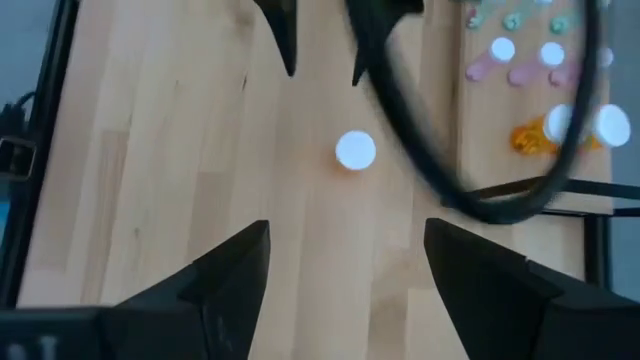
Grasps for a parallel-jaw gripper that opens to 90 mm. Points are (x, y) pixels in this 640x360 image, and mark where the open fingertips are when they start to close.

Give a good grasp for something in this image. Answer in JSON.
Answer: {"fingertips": [[521, 50], [545, 83]]}

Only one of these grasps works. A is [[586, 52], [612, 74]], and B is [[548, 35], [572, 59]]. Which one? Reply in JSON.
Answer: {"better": "A", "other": "misses"}

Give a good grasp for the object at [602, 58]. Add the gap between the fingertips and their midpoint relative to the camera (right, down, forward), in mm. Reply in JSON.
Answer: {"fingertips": [[589, 53], [611, 72]], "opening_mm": 36, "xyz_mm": [360, -148, 409]}

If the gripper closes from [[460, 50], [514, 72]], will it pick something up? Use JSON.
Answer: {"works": true}

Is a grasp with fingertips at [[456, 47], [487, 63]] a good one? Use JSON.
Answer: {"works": false, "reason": "finger_hits_object"}

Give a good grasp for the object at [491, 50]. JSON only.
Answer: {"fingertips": [[473, 51], [502, 70]]}

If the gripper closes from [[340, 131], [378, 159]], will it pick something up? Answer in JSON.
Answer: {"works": true}

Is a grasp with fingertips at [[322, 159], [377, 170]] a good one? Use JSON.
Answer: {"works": true}

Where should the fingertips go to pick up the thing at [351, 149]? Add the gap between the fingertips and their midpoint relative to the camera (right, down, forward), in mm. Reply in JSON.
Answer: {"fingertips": [[330, 139], [373, 172]], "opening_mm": 66, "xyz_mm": [39, -27, 393]}

